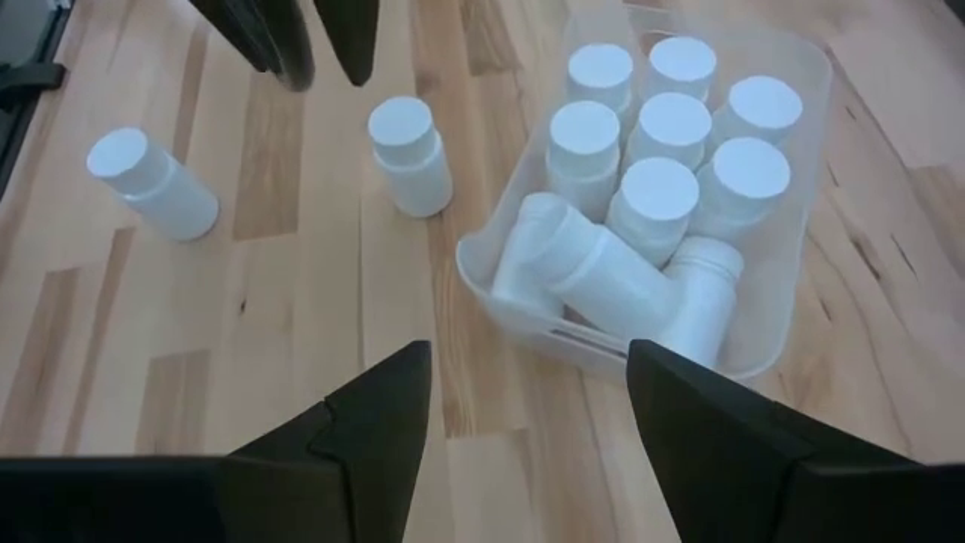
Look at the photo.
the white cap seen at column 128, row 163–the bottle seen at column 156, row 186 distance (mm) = 19
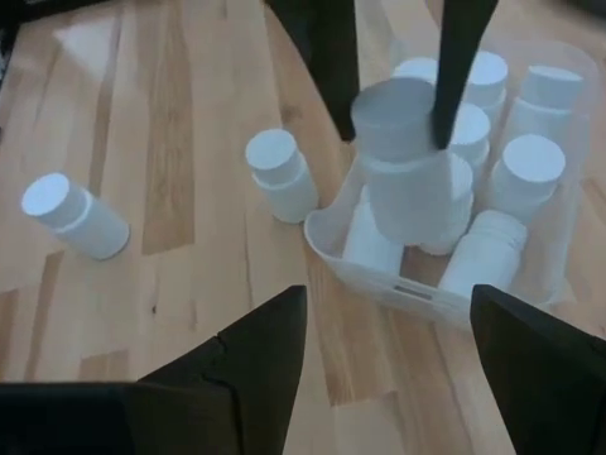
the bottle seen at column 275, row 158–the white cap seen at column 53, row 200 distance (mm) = 161
